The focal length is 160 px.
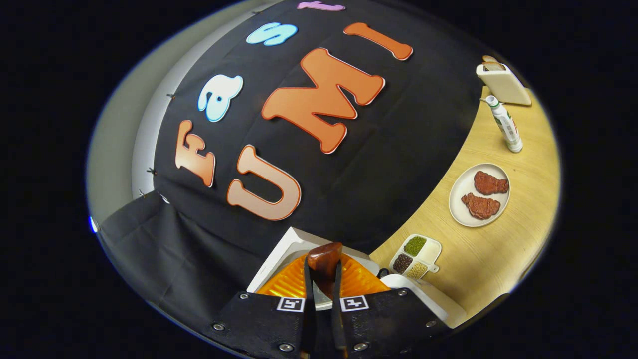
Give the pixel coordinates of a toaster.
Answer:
[503, 82]

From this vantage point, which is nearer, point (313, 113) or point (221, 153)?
point (313, 113)

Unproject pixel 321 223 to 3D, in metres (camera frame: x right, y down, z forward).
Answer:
(0.004, 0.189, 0.642)

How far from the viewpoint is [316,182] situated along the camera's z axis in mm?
563

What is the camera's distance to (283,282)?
83 millimetres

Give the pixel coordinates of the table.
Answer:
[498,259]

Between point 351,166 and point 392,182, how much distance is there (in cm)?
17.7

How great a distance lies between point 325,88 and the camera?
1.385 feet

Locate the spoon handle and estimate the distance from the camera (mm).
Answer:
(324,257), 103 mm

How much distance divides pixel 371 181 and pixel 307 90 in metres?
0.418

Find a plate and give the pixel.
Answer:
(461, 192)

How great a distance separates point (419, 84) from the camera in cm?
38.4

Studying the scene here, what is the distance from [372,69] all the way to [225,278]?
111.8cm

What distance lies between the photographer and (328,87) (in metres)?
0.420

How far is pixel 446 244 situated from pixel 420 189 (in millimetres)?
302

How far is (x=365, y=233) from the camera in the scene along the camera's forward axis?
658mm

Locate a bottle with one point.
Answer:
(506, 124)

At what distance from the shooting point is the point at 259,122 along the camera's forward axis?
0.478 m

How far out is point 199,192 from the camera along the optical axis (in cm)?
62.3

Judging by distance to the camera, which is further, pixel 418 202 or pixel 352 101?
pixel 418 202

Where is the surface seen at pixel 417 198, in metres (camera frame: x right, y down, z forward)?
(0.407, 0.072, 0.572)

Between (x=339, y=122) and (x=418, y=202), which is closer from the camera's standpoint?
(x=339, y=122)
